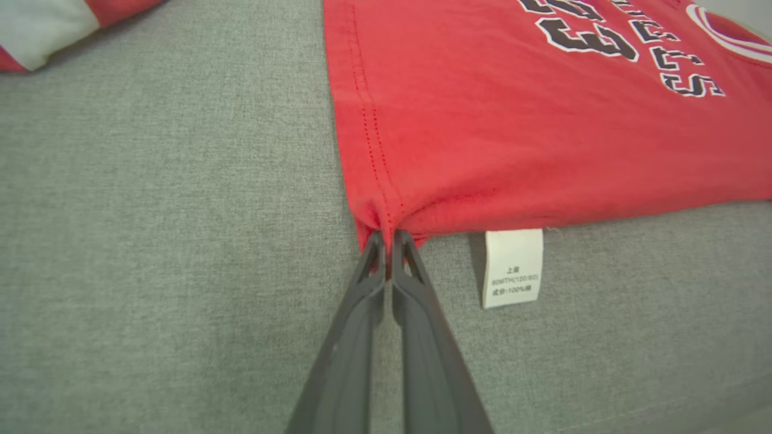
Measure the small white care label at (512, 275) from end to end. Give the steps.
Actual size ≈ 3.0 cm
Opposite edges: (511, 304), (515, 230)
Size in pixels = √((515 − 511)² + (304 − 230)²) = 74 px
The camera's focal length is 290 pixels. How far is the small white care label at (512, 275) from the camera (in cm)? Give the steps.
Distance from the camera = focal length × actual size ÷ size in pixels = 290 × 3.0 ÷ 74 = 11.8 cm
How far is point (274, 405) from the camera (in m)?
0.093
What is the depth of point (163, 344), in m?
0.093
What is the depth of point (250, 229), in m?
0.108
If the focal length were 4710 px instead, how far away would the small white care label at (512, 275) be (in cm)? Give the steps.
Distance from the camera = focal length × actual size ÷ size in pixels = 4710 × 3.0 ÷ 74 = 190.9 cm
